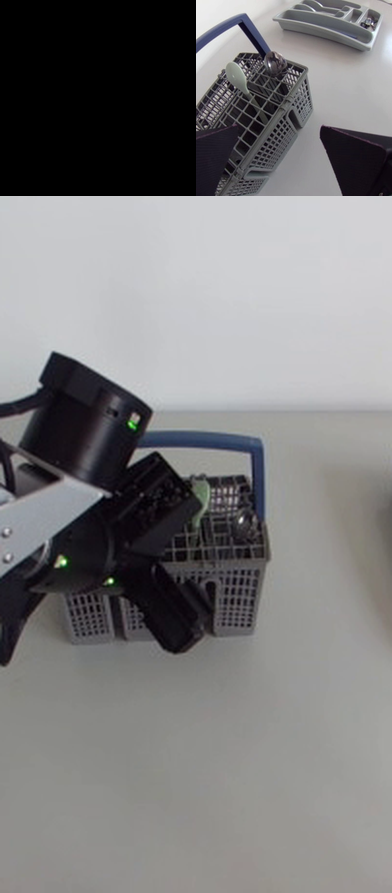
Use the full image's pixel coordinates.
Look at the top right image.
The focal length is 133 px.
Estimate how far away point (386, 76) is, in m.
0.244
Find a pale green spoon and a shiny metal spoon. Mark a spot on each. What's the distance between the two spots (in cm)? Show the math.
Pale green spoon: pixel (236, 77), depth ≈ 15.4 cm
Shiny metal spoon: pixel (274, 61), depth ≈ 16.6 cm
Gap in the image plane ≈ 5.0 cm
Depth gap = 16.6 - 15.4 = 1.2 cm
Distance = √(gap in the image plane² + depth gap²) = √(5.0² + 1.2²) = 5.1 cm
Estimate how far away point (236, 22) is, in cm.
13.5
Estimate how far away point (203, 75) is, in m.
0.493
